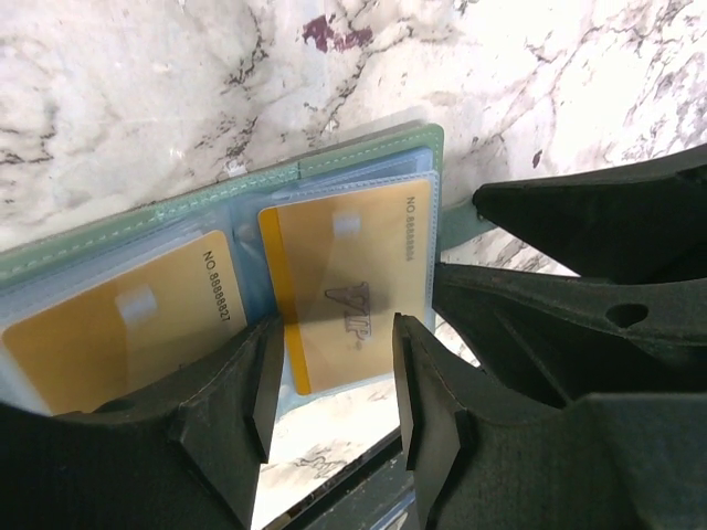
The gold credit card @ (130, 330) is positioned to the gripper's left.
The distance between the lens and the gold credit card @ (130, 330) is 4.4 inches.
